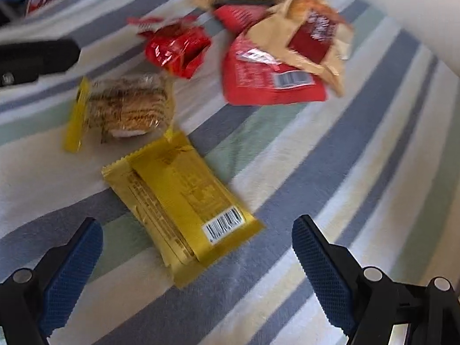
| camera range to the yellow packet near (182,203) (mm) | 155 |
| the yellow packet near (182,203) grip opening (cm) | 5.3 |
